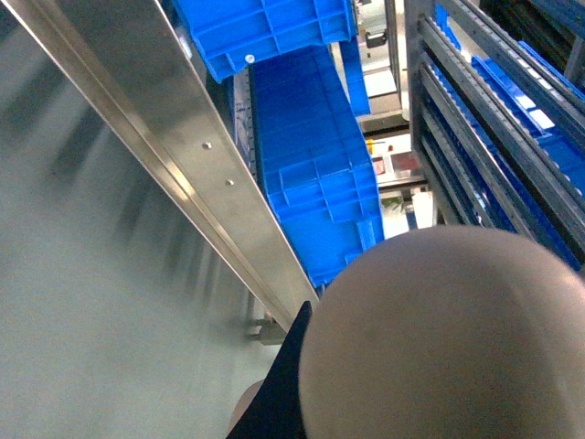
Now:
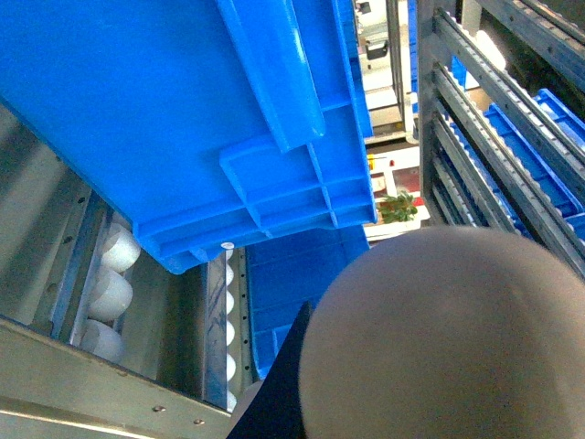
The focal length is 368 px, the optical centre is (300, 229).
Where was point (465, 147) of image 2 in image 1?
[448, 91]
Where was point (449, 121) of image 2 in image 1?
[435, 70]
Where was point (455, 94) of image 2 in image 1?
[437, 40]
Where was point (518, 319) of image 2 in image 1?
on the gripper
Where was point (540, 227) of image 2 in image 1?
[504, 136]
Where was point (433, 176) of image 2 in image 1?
[422, 126]
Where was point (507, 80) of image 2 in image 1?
[476, 13]
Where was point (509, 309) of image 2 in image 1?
on the gripper
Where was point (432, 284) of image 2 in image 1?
on the gripper
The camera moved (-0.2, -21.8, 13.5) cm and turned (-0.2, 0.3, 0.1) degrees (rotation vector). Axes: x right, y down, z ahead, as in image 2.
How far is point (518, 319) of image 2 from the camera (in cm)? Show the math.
In image 1: it moves with the camera, so can't triangulate
Depth by eye ≈ 10.5 cm
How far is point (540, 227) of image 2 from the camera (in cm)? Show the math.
In image 1: (504, 136)
Lens distortion: small
With the camera's turn undone = (504, 136) rotated by (0.2, -0.3, -0.1) degrees = (502, 135)
Disparity in y = 135 - 227 = -92 px
Pixels from centre = 135 - 229 = -94 px
Depth = (focal length · move down - pixels from centre · move ahead) / disparity = (368 · (-21.8) - (-94) · 13.5) / (-92) = (-8022.4 - (-1269)) / (-92) = -6753.4 / (-92) = 73.4 cm
